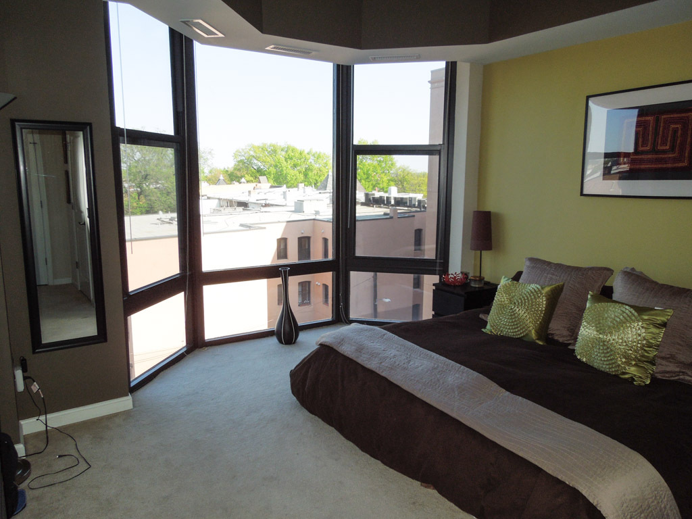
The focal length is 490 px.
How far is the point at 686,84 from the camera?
3158mm

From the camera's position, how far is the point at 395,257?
4988 mm

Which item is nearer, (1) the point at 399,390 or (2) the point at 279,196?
(1) the point at 399,390

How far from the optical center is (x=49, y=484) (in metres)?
2.55

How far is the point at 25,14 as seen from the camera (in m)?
2.77

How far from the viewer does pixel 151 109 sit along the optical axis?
3660 mm

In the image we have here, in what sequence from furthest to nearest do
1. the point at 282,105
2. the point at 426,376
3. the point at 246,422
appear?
the point at 282,105 > the point at 246,422 > the point at 426,376

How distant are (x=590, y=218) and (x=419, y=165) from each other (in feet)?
5.51

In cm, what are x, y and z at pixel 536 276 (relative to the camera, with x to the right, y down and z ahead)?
(133, 12, 344)

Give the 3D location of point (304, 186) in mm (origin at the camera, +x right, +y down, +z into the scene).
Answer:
(-408, -720, 4820)

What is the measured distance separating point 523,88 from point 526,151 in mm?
530

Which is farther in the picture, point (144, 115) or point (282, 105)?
point (282, 105)

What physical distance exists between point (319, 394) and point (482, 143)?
113 inches

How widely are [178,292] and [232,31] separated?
2.10 m

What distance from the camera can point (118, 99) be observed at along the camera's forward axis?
10.8ft

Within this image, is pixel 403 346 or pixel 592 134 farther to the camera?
pixel 592 134

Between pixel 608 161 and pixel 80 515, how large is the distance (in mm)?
3932

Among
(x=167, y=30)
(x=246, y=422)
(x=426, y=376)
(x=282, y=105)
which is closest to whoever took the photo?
(x=426, y=376)

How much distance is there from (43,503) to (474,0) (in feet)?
14.1

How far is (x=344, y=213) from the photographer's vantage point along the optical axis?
5000mm

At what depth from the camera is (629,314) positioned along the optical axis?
258cm

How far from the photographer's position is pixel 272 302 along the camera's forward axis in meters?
4.86

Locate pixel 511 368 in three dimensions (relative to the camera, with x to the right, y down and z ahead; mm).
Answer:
(903, 597, 2686)
